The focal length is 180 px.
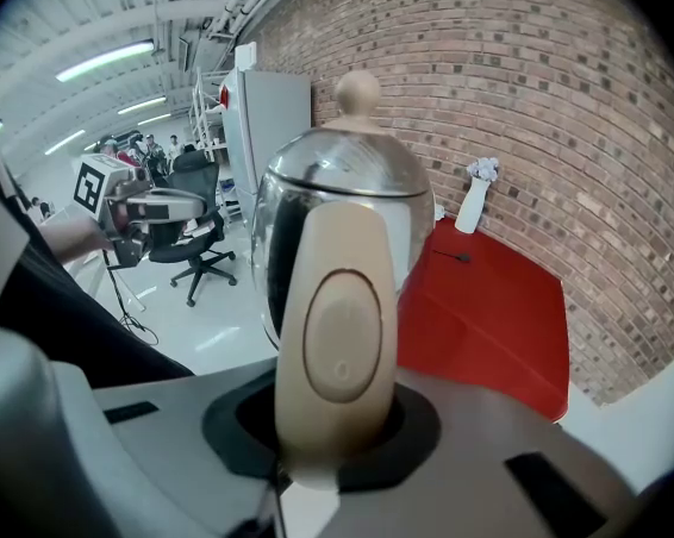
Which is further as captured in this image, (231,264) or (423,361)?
(231,264)

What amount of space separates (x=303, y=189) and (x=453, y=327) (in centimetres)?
45.0

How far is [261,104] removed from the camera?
0.847m

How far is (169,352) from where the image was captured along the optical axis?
0.855 m

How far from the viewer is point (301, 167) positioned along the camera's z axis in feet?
0.275

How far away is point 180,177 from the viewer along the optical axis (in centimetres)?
115.0

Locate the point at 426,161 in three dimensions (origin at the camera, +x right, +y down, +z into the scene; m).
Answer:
(0.474, -0.554, 0.798)

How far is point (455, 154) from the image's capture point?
676 mm

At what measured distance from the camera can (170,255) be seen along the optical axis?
0.946 m

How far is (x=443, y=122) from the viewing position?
2.077ft

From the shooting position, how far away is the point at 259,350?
98.6cm

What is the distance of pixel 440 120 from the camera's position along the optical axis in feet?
2.100

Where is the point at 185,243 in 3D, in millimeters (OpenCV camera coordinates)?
(-1096, -181, 1037)

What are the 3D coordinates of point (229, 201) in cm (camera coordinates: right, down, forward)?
(-157.6, -99.0, 226.6)

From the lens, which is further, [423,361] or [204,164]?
[204,164]

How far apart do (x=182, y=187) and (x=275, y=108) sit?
1.048 meters

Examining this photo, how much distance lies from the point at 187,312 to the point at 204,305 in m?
0.148

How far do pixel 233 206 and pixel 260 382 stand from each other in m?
2.799

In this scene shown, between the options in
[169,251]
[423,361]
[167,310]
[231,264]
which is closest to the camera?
[423,361]

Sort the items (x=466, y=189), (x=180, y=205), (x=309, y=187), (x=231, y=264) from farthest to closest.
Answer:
(x=231, y=264)
(x=466, y=189)
(x=180, y=205)
(x=309, y=187)

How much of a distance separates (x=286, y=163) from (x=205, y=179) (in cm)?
174.0

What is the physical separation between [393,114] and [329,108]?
0.549 meters
